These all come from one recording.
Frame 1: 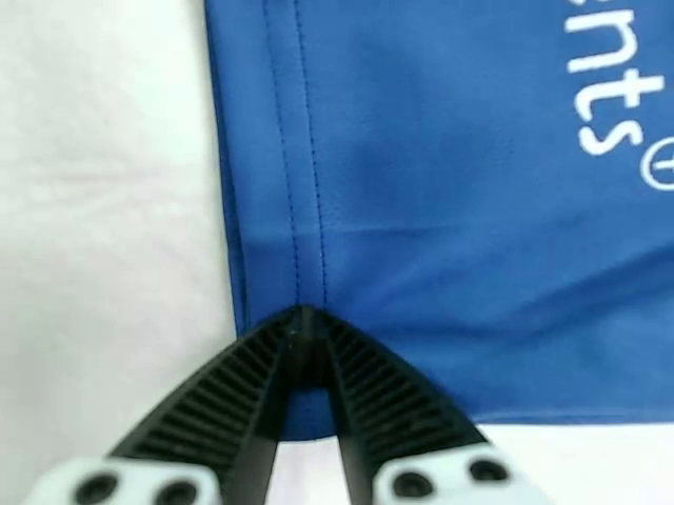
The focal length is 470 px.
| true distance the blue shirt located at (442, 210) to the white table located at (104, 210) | 0.088 meters |
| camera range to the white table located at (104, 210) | 0.127 meters |
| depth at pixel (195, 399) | 0.092 meters |
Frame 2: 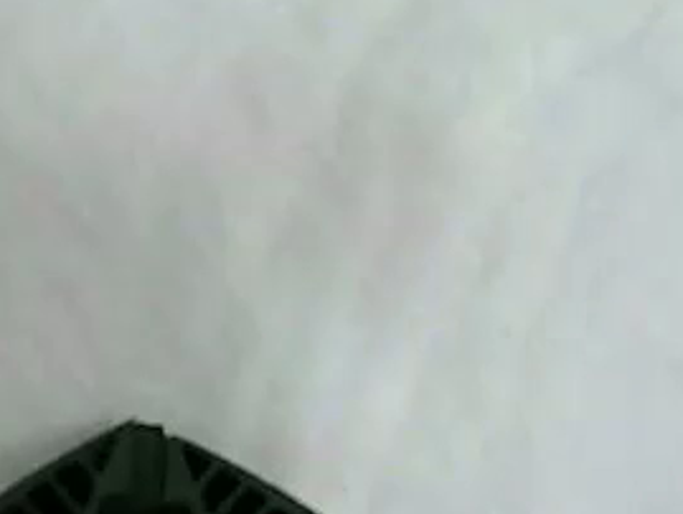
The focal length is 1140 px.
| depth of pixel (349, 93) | 0.122 meters |
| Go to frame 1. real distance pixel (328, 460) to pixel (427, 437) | 0.059 meters |
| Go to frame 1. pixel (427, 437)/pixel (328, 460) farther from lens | pixel (328, 460) |
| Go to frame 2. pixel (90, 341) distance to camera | 0.122 meters |
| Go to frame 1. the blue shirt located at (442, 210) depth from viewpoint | 0.117 meters |
